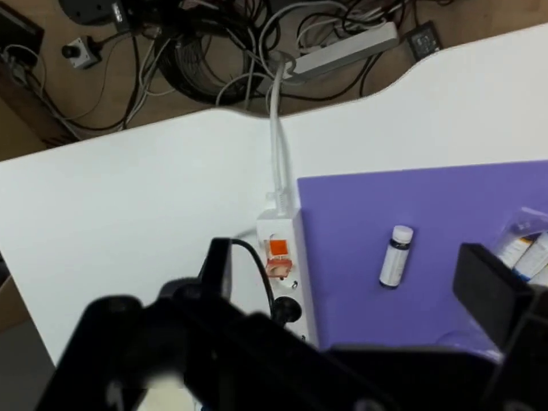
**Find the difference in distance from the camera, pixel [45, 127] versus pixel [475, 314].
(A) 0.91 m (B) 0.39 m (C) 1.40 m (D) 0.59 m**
(C)

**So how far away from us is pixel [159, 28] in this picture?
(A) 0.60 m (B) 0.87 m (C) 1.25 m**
(C)

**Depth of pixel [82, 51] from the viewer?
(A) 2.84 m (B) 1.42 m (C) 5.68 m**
(B)

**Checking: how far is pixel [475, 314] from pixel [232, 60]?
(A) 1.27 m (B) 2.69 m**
(A)

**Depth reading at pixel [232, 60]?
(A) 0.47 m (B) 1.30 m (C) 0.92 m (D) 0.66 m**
(B)

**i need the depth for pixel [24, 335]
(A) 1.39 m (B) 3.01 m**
(A)

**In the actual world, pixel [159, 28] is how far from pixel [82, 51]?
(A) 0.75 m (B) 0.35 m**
(B)

